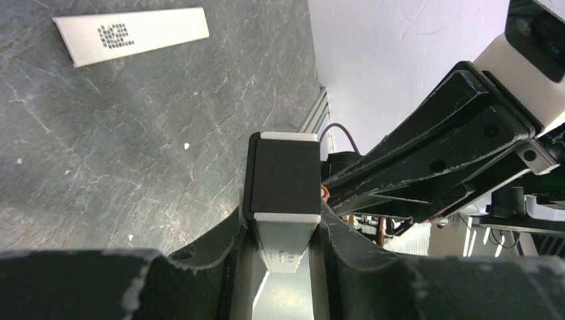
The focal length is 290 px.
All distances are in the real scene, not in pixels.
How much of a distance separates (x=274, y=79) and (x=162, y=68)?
0.237 meters

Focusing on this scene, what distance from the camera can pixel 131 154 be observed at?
0.750ft

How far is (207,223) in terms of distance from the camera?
326mm

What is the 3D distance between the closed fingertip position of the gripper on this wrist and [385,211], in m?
0.100

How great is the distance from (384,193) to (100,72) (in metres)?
0.215

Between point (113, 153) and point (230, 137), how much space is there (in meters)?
0.159

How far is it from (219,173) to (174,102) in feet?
0.340

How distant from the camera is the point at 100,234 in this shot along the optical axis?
208mm

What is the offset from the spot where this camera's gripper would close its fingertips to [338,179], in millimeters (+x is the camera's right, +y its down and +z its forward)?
(36, -7, 42)

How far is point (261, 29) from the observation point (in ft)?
1.375

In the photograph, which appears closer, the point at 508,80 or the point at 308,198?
the point at 308,198

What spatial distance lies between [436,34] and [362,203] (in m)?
0.556

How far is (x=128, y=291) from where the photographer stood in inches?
1.23

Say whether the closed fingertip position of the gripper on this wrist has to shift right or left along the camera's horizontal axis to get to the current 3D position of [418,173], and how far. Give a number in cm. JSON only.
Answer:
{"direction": "right", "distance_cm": 8.2}

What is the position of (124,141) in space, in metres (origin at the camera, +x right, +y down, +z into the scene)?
(-0.127, -0.014, 0.223)

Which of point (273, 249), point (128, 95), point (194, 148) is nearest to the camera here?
point (273, 249)

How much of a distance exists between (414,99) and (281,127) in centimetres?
38.0

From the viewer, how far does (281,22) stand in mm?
482

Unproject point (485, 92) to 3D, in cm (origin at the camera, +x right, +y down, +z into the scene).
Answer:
(11.2, -3.8, 16.0)

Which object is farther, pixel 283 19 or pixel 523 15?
pixel 283 19

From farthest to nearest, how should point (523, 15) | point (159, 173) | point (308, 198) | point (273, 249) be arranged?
point (159, 173), point (523, 15), point (273, 249), point (308, 198)

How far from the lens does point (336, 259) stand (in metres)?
0.066

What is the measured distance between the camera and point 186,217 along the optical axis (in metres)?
0.292

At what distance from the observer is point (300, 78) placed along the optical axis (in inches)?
22.78

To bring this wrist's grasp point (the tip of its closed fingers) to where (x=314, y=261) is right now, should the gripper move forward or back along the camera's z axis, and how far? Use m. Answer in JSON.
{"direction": "back", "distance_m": 0.049}

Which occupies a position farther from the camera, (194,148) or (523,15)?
(194,148)

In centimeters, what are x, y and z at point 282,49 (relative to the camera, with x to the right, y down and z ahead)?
(-0.8, -19.0, 49.1)
